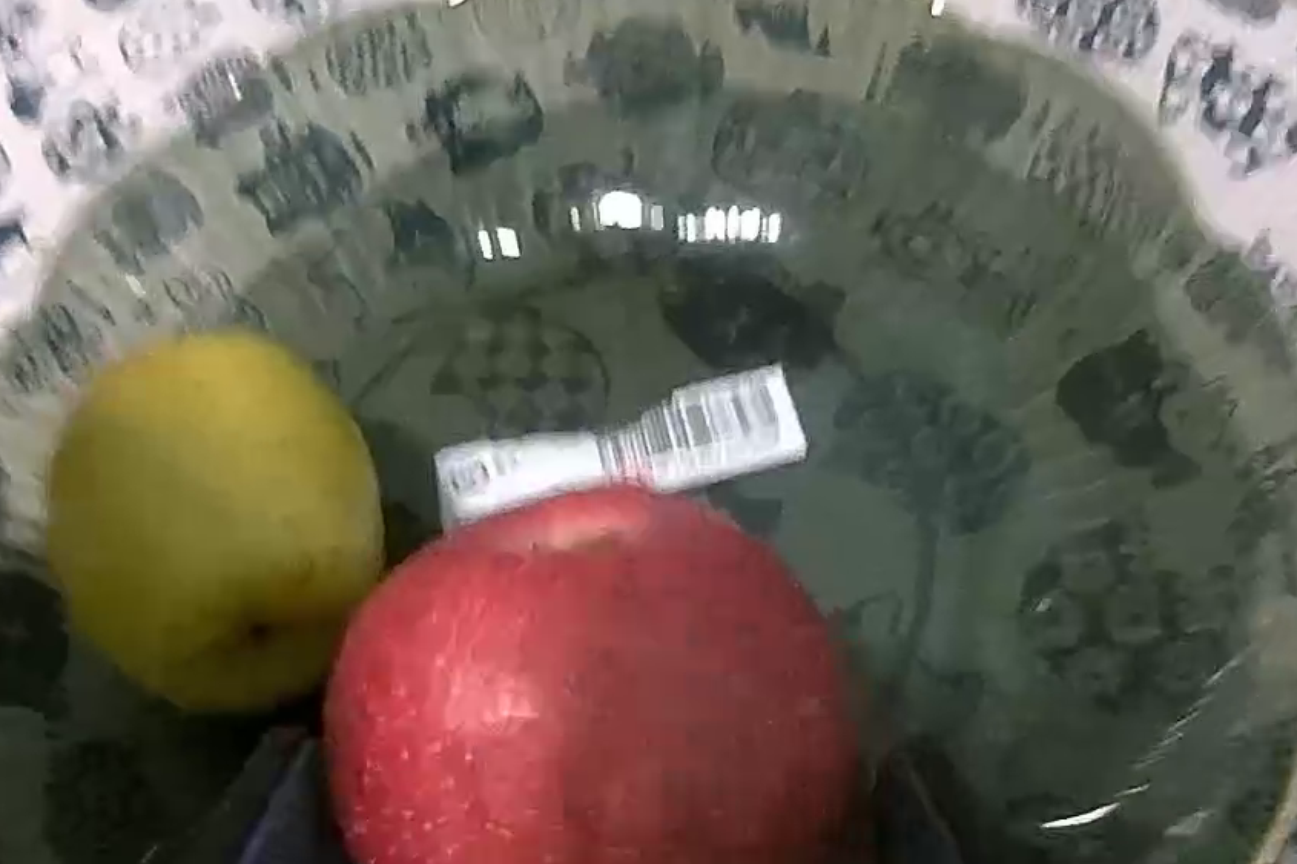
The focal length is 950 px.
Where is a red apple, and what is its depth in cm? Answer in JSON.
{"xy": [593, 748], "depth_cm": 9.6}
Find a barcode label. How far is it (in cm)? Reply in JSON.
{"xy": [623, 441], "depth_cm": 19.4}
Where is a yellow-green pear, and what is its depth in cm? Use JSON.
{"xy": [209, 517], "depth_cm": 14.0}
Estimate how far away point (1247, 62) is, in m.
0.185
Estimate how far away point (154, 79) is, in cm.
27.1
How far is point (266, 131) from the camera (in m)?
0.244
